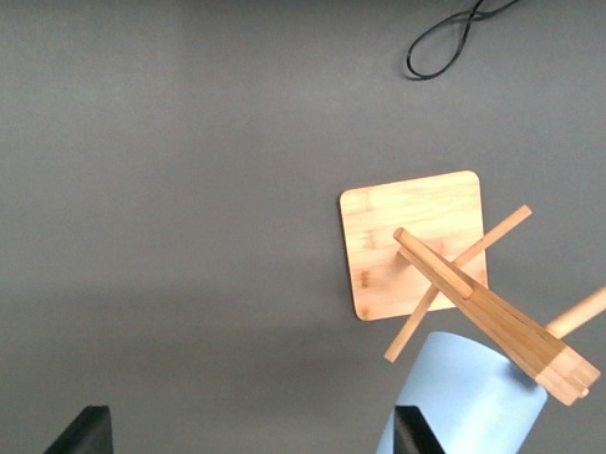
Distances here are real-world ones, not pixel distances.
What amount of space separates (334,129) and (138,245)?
27.1 centimetres

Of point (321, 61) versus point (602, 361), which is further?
point (602, 361)

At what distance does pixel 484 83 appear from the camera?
56.5cm

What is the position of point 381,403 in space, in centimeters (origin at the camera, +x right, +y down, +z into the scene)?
(10.2, 23.0, 62.0)

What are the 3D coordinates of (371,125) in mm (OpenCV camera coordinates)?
(78, -117, 566)

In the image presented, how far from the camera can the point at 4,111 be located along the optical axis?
1.791 feet

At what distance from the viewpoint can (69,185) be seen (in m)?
0.56

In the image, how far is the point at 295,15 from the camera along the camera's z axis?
54.6cm

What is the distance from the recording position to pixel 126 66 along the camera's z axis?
54.5 cm

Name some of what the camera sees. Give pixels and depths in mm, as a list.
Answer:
- cup (464, 406): 274 mm

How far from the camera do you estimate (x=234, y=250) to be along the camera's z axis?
0.58m

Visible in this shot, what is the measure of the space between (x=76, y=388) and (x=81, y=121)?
34.0 centimetres

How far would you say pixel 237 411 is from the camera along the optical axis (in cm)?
61.3

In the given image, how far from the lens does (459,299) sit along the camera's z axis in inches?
14.08

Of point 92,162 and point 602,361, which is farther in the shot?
point 602,361

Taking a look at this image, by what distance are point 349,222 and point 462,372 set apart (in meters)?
0.31

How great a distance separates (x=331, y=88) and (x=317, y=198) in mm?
125
